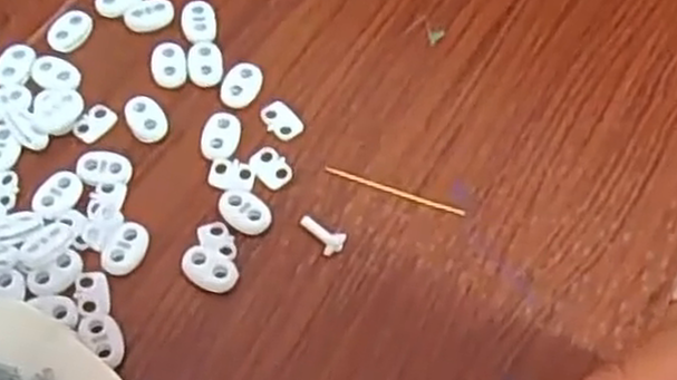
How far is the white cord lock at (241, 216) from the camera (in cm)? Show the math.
Endpoints: (218, 212), (271, 212)
Actual size ≈ 2.1 cm
Size in pixels = 271 - 218 = 53 px
Focal length ≈ 850 px
Distance from the camera = focal length * actual size / size in pixels = 850 * 2.1 / 53 = 33.7 cm
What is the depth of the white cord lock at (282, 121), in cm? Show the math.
Endpoints: (266, 105), (295, 138)
Actual size ≈ 1.9 cm
Size in pixels = sqrt((295 - 266)^2 + (138 - 105)^2) = 44 px
Distance from the camera = focal length * actual size / size in pixels = 850 * 1.9 / 44 = 36.7 cm
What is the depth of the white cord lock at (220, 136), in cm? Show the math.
Endpoints: (220, 112), (220, 160)
Actual size ≈ 2.0 cm
Size in pixels = 160 - 112 = 48 px
Distance from the camera = focal length * actual size / size in pixels = 850 * 2.0 / 48 = 35.4 cm
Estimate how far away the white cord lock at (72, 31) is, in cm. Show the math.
Endpoints: (47, 31), (91, 31)
Actual size ≈ 2.0 cm
Size in pixels = 91 - 47 = 44 px
Distance from the camera = focal length * actual size / size in pixels = 850 * 2.0 / 44 = 38.6 cm
